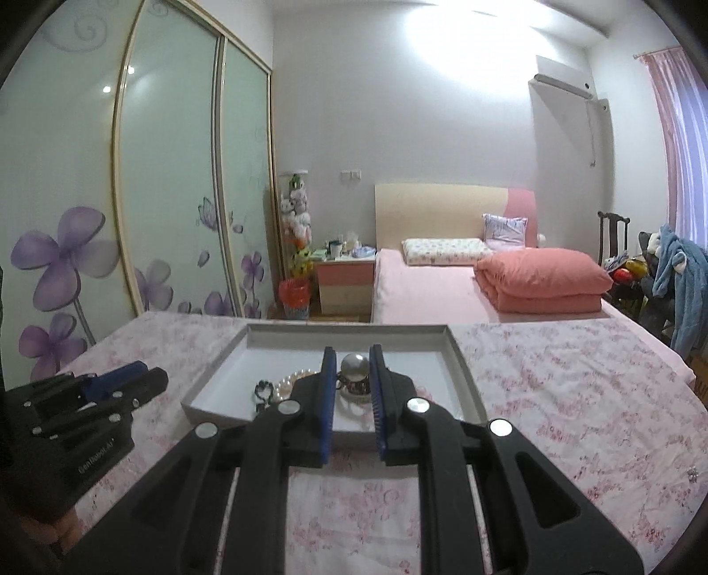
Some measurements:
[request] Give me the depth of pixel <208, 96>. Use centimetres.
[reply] Estimated at 116.7 centimetres.
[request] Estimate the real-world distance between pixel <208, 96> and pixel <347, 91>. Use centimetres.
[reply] ~124.9 centimetres
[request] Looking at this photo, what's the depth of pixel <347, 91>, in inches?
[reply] 75.6 inches from the camera.
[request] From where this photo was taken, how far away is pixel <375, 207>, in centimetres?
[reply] That's 218.0 centimetres.
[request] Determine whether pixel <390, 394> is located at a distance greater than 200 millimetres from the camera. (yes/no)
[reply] No.
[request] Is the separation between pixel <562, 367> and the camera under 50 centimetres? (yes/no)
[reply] Yes.
